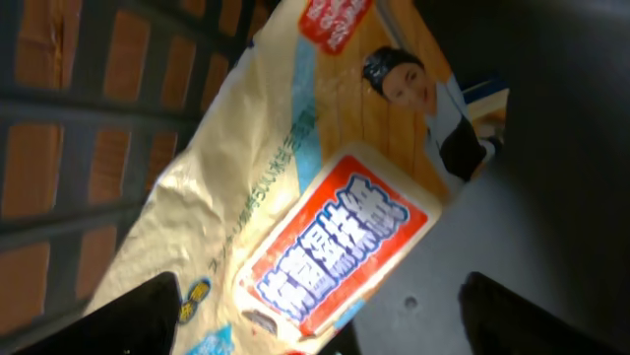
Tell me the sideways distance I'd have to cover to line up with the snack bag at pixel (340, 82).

Right 0.9 cm

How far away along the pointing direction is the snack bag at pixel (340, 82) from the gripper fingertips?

Around 4.9 cm

